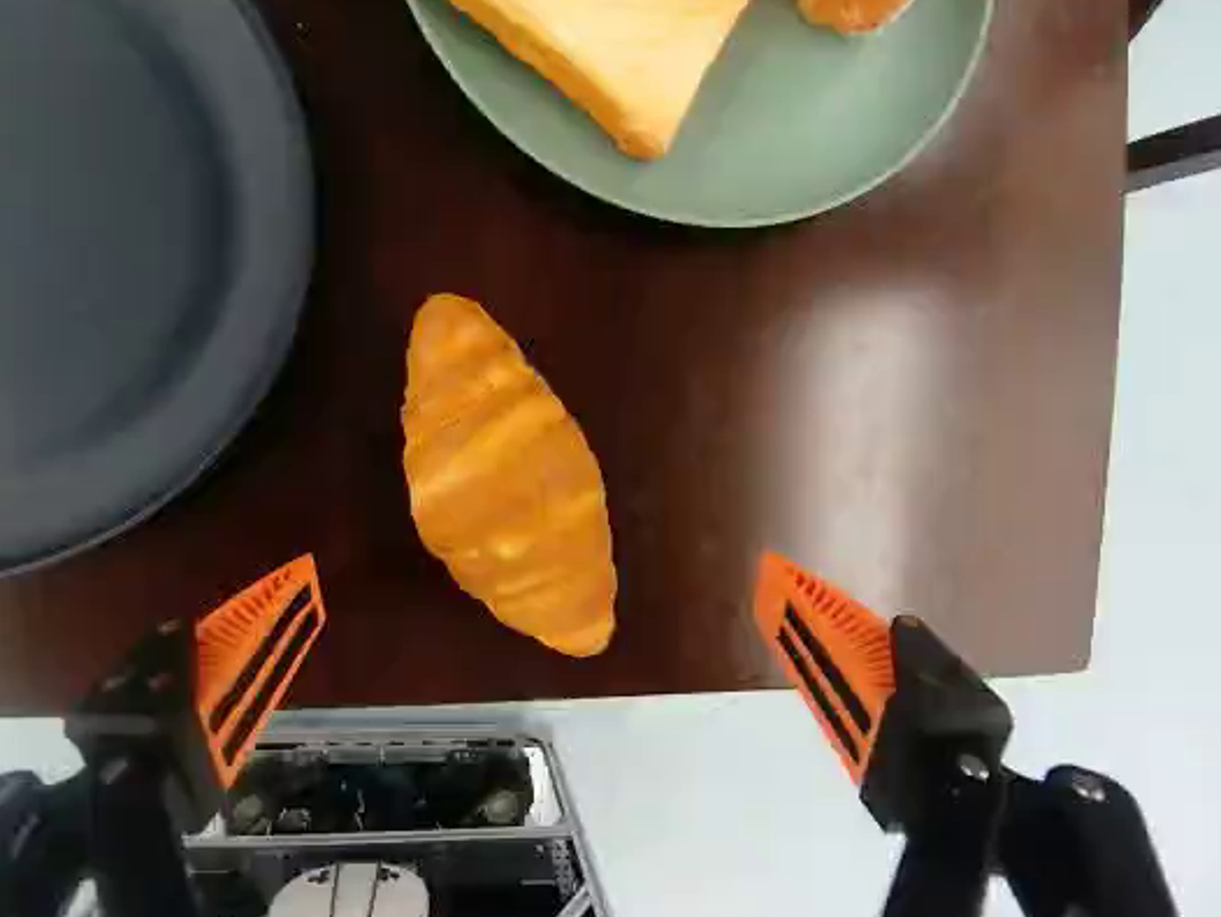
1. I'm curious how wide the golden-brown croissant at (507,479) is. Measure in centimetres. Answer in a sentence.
The golden-brown croissant at (507,479) is approximately 6.7 centimetres in width.
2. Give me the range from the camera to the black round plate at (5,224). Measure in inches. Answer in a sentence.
The black round plate at (5,224) appears at a camera distance of 7.3 inches.
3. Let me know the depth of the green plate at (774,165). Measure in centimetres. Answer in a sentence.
The estimated depth of the green plate at (774,165) from the camera is 22.8 centimetres.
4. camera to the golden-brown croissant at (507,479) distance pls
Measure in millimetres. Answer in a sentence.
The golden-brown croissant at (507,479) appears at a camera distance of 180 millimetres.
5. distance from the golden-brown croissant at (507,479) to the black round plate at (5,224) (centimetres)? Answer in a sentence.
The real-world distance between the golden-brown croissant at (507,479) and the black round plate at (5,224) is approximately 19.6 centimetres.
